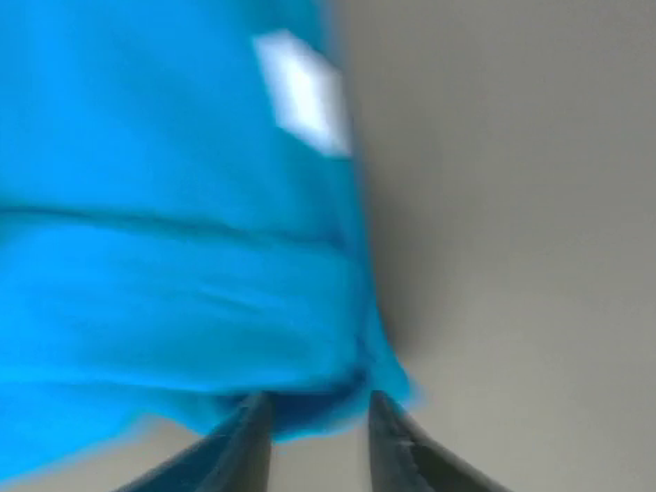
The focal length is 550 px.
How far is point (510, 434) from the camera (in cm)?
20.7
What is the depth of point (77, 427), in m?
0.225
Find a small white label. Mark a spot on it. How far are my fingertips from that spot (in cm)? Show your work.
Where the fingertips would meet: pixel (317, 396), depth ≈ 14.9 cm
Small white label: pixel (300, 88), depth ≈ 16.2 cm
Forward = object depth - fingertip depth = 16.2 - 14.9 = 1.3 cm
Right of the fingertips ≈ -0.6 cm
Down from the fingertips ≈ -9.0 cm
Total distance = sqrt(forward^2 + right^2 + down^2) = sqrt(1.3^2 + (-0.6)^2 + (-9.0)^2) = 9.1 cm
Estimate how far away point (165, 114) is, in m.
0.169
